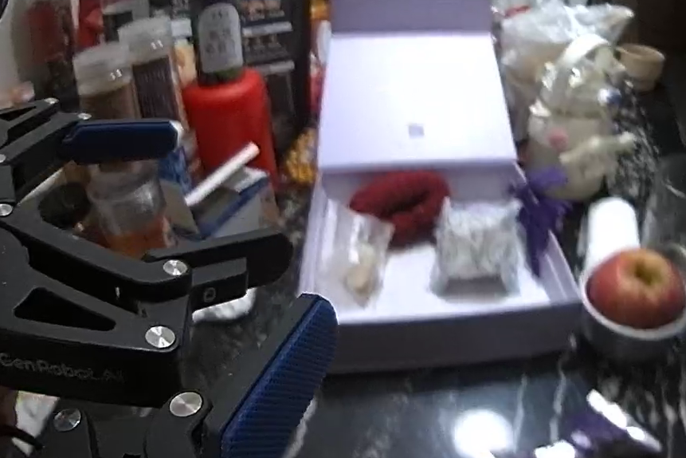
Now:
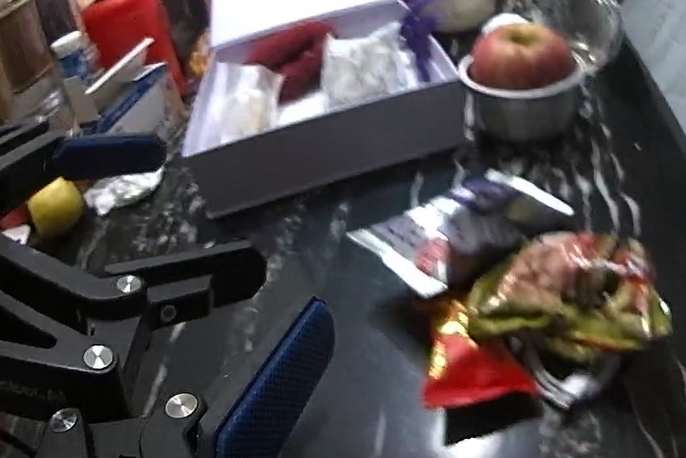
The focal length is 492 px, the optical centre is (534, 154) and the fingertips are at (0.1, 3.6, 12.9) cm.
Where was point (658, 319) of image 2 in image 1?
out of view
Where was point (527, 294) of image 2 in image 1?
out of view
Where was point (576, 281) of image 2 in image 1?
out of view
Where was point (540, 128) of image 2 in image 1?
[642, 354]
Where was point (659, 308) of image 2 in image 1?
out of view
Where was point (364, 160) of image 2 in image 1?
[473, 352]
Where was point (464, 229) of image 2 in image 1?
out of view
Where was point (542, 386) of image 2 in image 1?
out of view
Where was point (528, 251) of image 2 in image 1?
out of view
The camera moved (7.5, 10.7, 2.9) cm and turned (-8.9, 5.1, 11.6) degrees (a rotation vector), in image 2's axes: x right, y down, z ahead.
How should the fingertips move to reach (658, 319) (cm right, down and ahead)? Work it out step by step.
In image 1: out of view, so can't triangulate
Depth by eye ≈ 19.4 cm
Right of the camera ≈ 5.2 cm
Down from the camera ≈ 6.9 cm
Offset = (right, down, depth) - fingertips = (5.2, 6.9, 19.4) - (0.1, 3.6, 12.9) = (5.1, 3.3, 6.5) cm
If I closed now, would that point be between the fingertips? no
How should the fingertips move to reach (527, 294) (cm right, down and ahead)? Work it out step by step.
In image 1: out of view, so can't triangulate
Depth by eye ≈ 22.1 cm
Right of the camera ≈ -0.3 cm
Down from the camera ≈ 6.5 cm
Offset = (right, down, depth) - fingertips = (-0.3, 6.5, 22.1) - (0.1, 3.6, 12.9) = (-0.4, 2.9, 9.2) cm
If I closed now, would that point be between the fingertips? no
